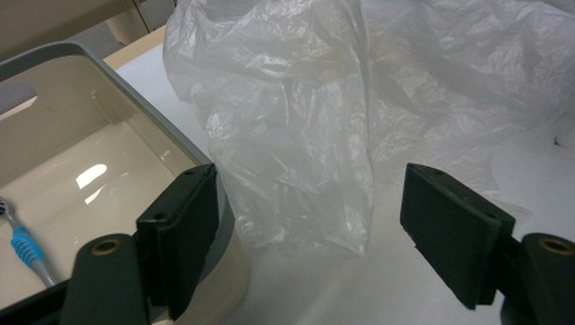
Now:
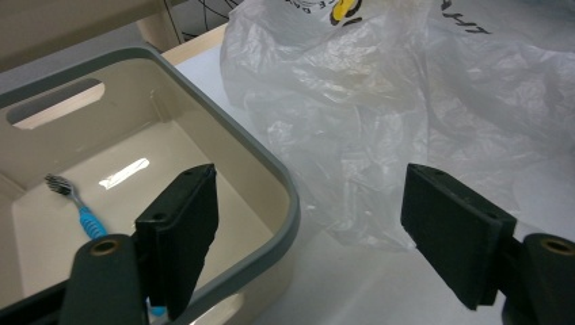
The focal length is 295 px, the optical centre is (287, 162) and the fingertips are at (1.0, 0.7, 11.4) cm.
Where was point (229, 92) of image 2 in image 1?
[176, 86]
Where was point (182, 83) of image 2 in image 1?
[114, 80]
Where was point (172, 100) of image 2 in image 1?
[117, 100]
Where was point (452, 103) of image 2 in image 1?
[421, 78]
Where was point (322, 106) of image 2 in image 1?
[268, 85]
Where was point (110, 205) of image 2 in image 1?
[50, 222]
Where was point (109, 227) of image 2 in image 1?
[47, 247]
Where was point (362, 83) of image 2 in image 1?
[299, 49]
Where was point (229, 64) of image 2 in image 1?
[169, 54]
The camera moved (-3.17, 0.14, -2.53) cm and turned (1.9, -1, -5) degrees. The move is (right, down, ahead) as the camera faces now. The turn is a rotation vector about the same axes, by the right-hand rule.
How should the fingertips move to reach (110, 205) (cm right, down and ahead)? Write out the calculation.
Match in image 1: (50, 222)
Lens distortion: small
Without the rotation = (50, 222) rotated by (-1.9, 1, 5) degrees = (52, 211)
Parallax in x = 52 - 110 = -58 px
Pixels from centre = 52 - 287 = -235 px
Depth = (focal length * move right - pixels from centre * move ahead) / parallax = (295 * (-3.17) - (-235) * (-2.53)) / (-58) = (-935.15 - 594.55) / (-58) = -1529.7 / (-58) = 26.4 cm
Right of the camera ~ -16.0 cm
Down from the camera ~ 3.8 cm
Offset = (right, down, depth) - fingertips = (-16.0, 3.8, 26.4) - (1.0, 0.7, 11.4) = (-17.0, 3.1, 15.0) cm
Would closing now pinch that exact spot? no
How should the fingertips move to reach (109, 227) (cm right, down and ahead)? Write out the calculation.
Match in image 1: (47, 247)
Lens distortion: small
Without the rotation = (47, 247) rotated by (-1.9, 1, 5) degrees = (47, 235)
Parallax in x = 47 - 109 = -62 px
Pixels from centre = 47 - 287 = -240 px
Depth = (focal length * move right - pixels from centre * move ahead) / parallax = (295 * (-3.17) - (-240) * (-2.53)) / (-62) = (-935.15 - 607.2) / (-62) = -1542.35 / (-62) = 24.9 cm
Right of the camera = (x - centre x) * depth / focal length = (109 - 287) * 24.9 / 295 = -15.0 cm
Down from the camera = (y - centre y) * depth / focal length = (227 - 162) * 24.9 / 295 = 5.5 cm
Offset = (right, down, depth) - fingertips = (-15.0, 5.5, 24.9) - (1.0, 0.7, 11.4) = (-16.0, 4.8, 13.5) cm
Would closing now pinch that exact spot? no
